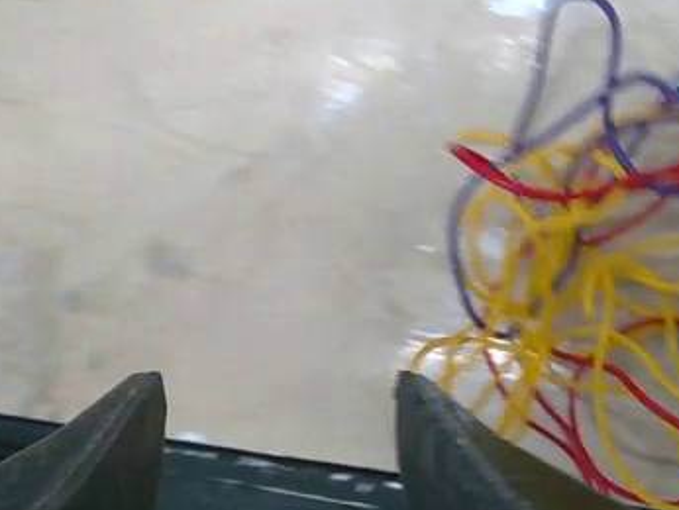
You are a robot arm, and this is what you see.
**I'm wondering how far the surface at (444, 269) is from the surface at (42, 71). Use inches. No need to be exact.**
8in

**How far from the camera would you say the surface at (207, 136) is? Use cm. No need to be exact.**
28cm

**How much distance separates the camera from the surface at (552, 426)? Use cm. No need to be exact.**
22cm

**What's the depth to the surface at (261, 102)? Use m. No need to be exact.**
0.26m

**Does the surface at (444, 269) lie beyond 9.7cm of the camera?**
Yes

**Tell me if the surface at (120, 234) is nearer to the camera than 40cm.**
Yes

